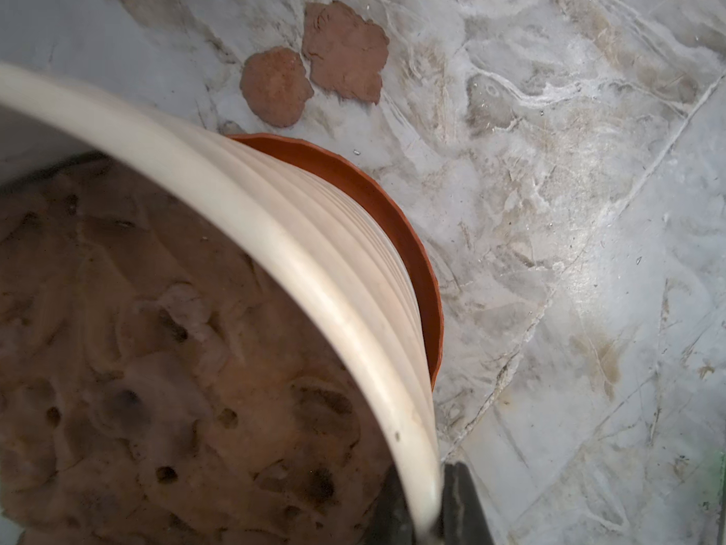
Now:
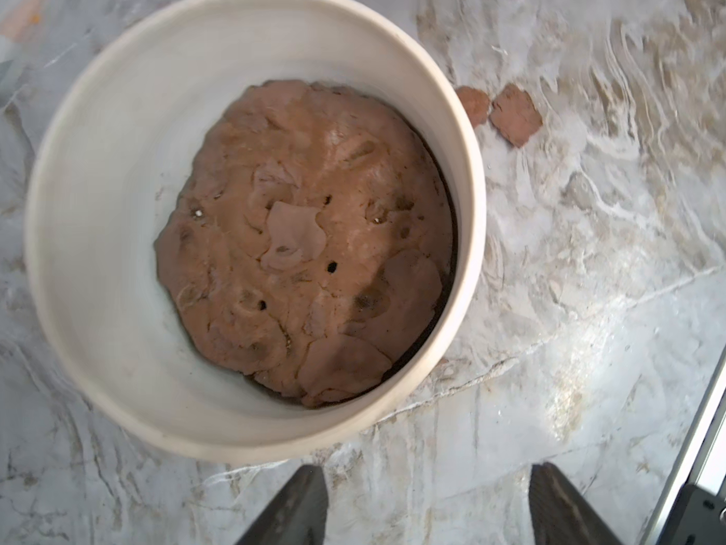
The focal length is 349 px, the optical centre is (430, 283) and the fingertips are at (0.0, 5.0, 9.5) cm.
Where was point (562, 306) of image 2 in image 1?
[540, 265]
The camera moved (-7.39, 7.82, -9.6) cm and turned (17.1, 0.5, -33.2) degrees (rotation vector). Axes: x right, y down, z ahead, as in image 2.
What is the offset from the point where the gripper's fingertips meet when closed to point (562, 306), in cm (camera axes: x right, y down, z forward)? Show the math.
Same point in image 1: (540, 265)
Lens distortion: small
Corrected for the turn = (540, 265) rotated by (-17.1, -0.5, 33.2) degrees = (504, 432)
Parallax in y = 432 − 306 = 126 px
Pixels from centre = 432 − 283 = 149 px
Depth = (focal length × move down − pixels from centre × move ahead) / parallax = (349 × 7.82 − 149 × (-9.6)) / 126 = (2729.18 − (-1430.4)) / 126 = 4159.58 / 126 = 33.0 cm
Right of the camera ≈ 12.5 cm
Down from the camera ≈ 2.0 cm
From the fingertips = (right, down, depth) − fingertips = (12.5, 2.0, 33.0) − (0.0, 5.0, 9.5) = (12.5, -3.0, 23.5) cm
Would the fingertips close on that exact spot? no
